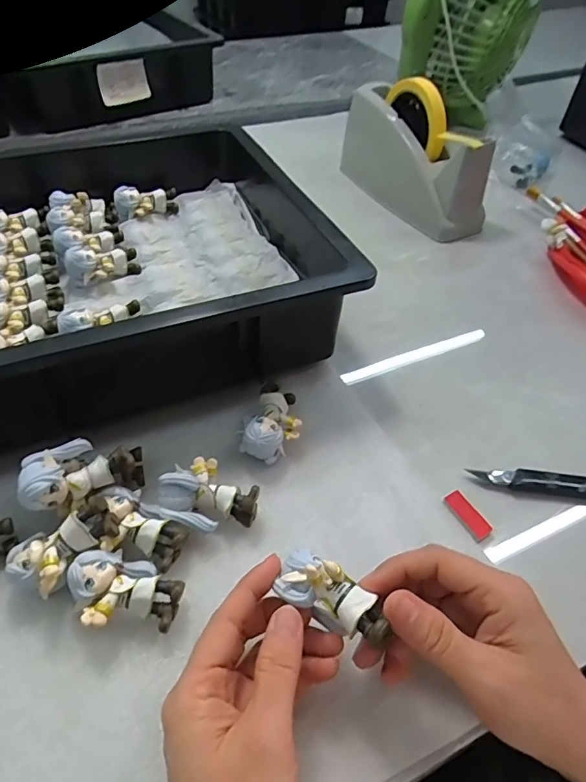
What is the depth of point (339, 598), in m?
0.223
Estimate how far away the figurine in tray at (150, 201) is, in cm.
49.7
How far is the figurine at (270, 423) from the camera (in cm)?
35.0
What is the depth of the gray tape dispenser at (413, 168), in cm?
57.6
